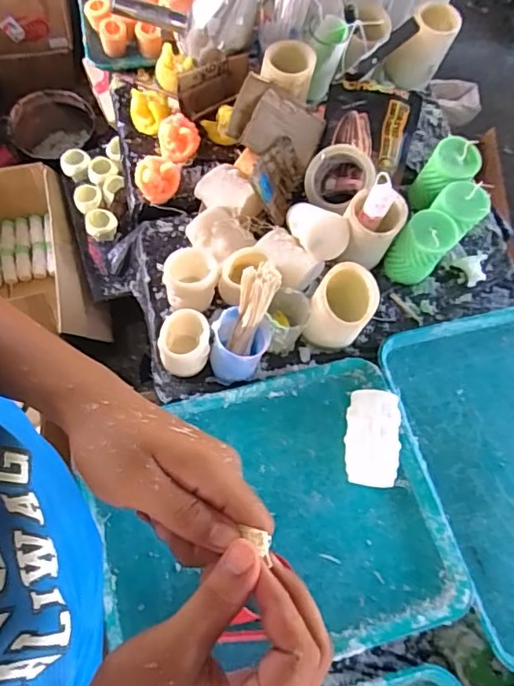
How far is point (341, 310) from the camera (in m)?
0.712
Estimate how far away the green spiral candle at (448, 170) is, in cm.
84.8
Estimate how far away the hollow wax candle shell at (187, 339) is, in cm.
75.4
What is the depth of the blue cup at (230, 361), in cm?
73.8
